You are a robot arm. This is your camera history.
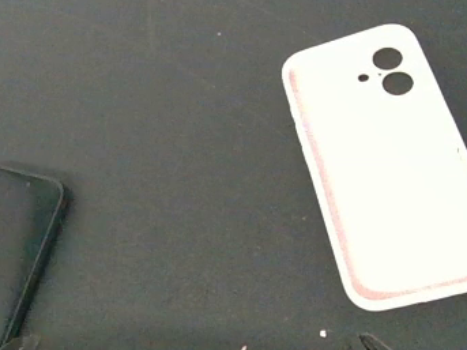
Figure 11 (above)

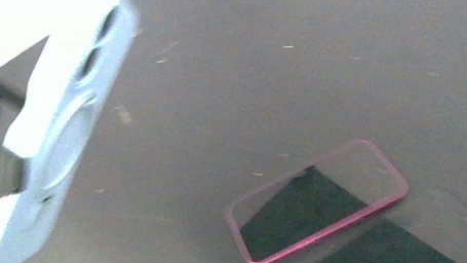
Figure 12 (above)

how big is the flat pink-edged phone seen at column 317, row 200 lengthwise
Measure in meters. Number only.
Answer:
0.157
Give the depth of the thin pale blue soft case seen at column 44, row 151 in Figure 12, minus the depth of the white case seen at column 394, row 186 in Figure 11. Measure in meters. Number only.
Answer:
-0.107
